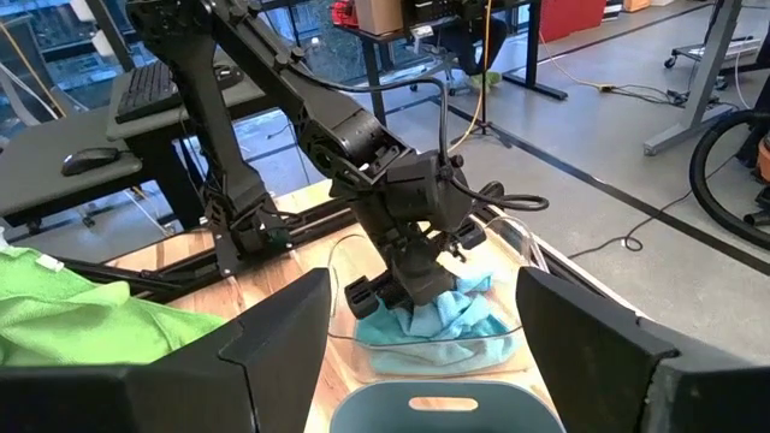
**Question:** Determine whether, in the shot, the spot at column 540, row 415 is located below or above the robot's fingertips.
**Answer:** Below

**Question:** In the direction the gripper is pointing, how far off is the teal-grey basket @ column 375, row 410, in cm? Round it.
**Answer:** Roughly 17 cm

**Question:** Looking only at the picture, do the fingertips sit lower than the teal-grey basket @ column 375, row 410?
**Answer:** No

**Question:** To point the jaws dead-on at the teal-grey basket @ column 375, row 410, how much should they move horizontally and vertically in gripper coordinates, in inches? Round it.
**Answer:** 1 in to the left; 9 in down

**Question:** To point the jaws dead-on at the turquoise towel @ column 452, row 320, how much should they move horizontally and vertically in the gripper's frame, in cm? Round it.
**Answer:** 6 cm to the right; 21 cm down

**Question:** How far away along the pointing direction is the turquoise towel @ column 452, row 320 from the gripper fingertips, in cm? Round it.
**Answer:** Roughly 28 cm

